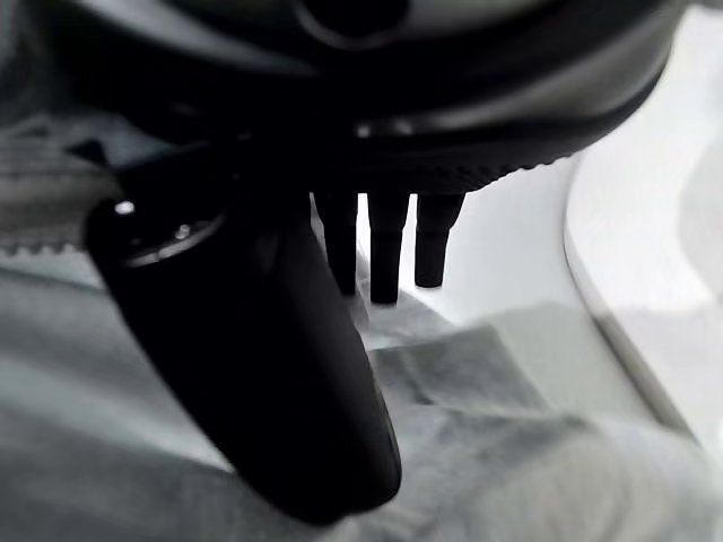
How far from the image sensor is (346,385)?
79 mm

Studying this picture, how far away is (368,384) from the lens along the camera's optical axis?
0.288ft

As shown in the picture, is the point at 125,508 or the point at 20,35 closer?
the point at 20,35

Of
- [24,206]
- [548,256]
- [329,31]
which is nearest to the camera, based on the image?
[329,31]

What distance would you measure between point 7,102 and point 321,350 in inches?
2.62

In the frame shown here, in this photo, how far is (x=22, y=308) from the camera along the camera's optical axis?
5.16 inches

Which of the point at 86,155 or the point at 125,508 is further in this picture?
the point at 125,508

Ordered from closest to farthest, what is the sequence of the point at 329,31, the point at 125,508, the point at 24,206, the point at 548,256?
the point at 329,31 < the point at 24,206 < the point at 125,508 < the point at 548,256

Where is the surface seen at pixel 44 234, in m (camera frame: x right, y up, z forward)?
(-0.071, 0.011, 0.076)

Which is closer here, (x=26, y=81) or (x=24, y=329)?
(x=26, y=81)

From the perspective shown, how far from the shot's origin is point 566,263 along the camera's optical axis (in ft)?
0.872

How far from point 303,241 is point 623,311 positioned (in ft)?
0.915

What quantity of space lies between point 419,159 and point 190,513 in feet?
0.391

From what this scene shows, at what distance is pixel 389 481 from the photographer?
10.2cm

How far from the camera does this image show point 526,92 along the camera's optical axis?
0.052 m

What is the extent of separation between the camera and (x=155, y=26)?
0.044 meters

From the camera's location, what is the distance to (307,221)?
2.59 inches

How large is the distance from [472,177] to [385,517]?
129 mm

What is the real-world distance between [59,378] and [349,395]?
0.114m

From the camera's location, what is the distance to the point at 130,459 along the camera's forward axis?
0.112m

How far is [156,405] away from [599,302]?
0.287 metres

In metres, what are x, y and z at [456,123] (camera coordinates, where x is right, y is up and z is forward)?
(0.015, 0.025, 0.054)

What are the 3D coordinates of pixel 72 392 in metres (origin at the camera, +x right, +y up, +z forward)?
(-0.102, -0.039, 0.120)
